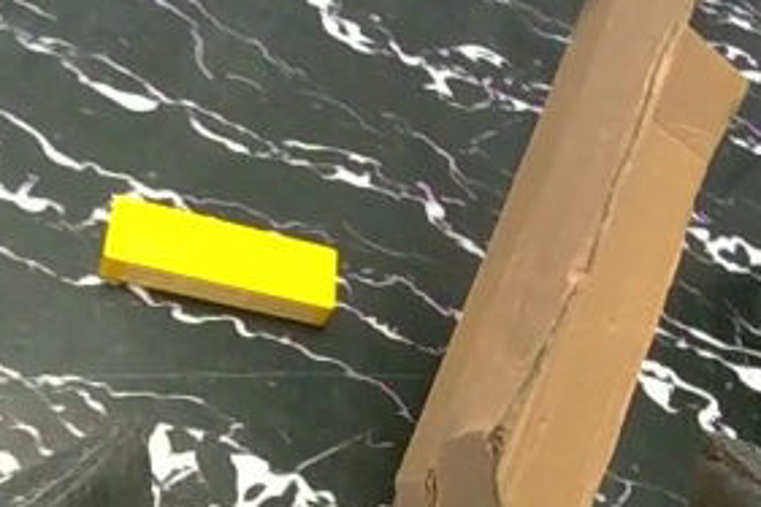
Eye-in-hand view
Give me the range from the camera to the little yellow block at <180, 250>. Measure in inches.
Roughly 15.4 inches.

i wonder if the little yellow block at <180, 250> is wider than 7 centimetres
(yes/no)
no

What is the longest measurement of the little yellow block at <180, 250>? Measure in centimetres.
That's around 8.6 centimetres.

